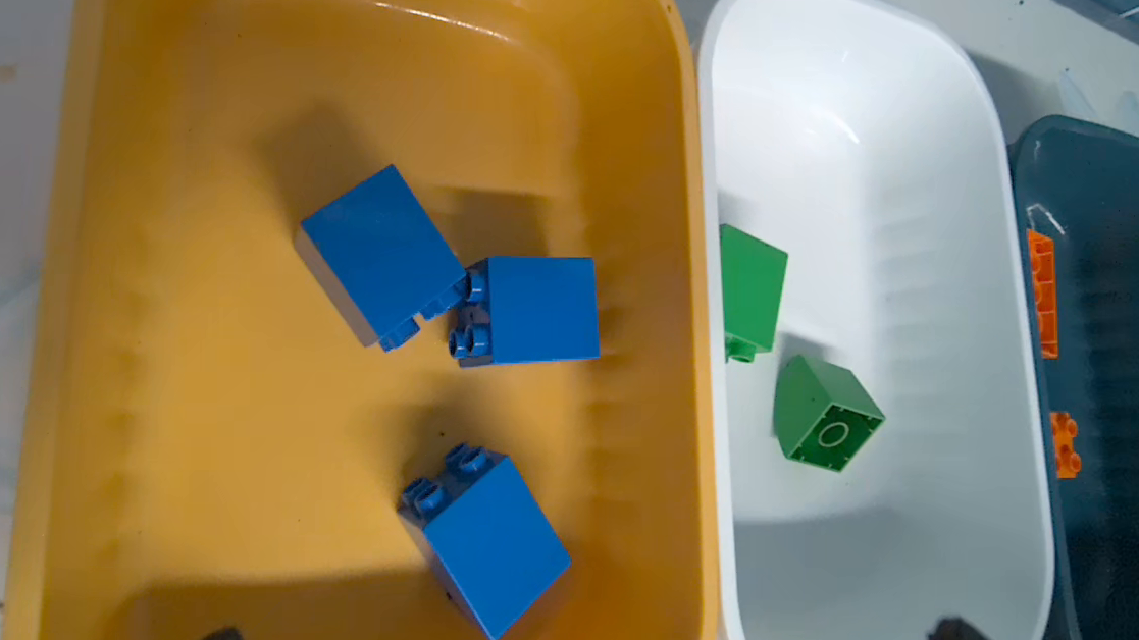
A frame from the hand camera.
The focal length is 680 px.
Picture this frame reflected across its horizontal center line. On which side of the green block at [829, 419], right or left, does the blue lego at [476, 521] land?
left

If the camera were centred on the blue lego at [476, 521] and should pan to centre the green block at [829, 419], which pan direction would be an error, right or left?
left

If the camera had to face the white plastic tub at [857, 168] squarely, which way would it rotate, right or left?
right

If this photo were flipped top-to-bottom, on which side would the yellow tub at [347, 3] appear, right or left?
left

